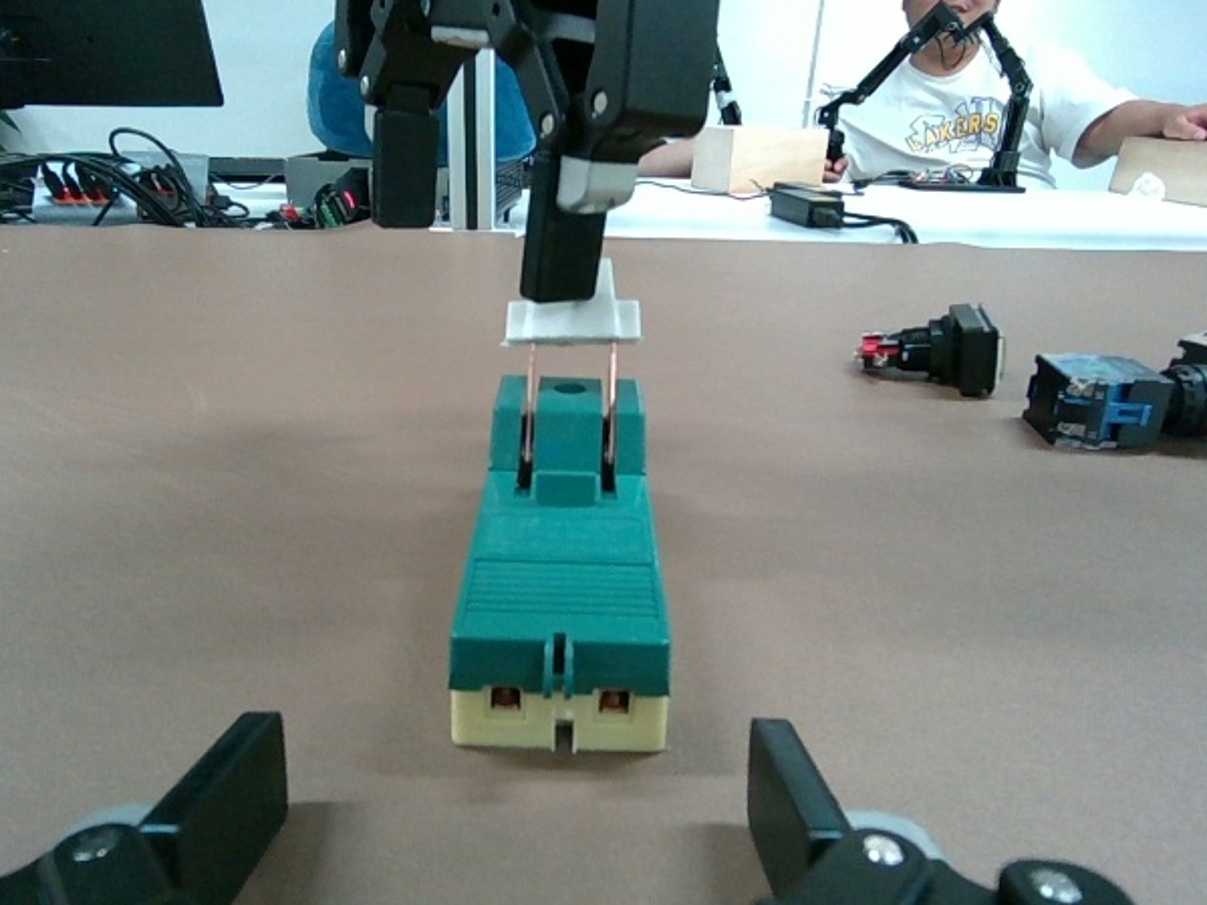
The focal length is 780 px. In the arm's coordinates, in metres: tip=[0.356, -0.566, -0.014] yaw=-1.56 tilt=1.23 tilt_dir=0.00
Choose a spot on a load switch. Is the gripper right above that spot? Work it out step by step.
Load switch: at (559, 577)
Where the gripper would land: (519, 759)
Offset right in the picture ≈ 0.007 m
Offset up in the picture ≈ 0.018 m
Picture right, in the arm's axes = (cos(yaw), sin(yaw)) = (cos(-1.56), sin(-1.56)) = (0.011, -1.000)
Picture up, in the arm's axes = (-sin(yaw), cos(yaw)) = (1.000, 0.011)
Move = offset right × picture right + offset up × picture up = 0.007 × (0.011, -1.000) + 0.018 × (1.000, 0.011) = (0.018, -0.007) m
Goal = tip + move = (0.356, -0.566) + (0.018, -0.007) = (0.374, -0.573) m
Length of the move = √(0.018² + (-0.007)²) = 0.019 m
Lined up (within 0.02 m)? 0.019 < 0.02, so yes
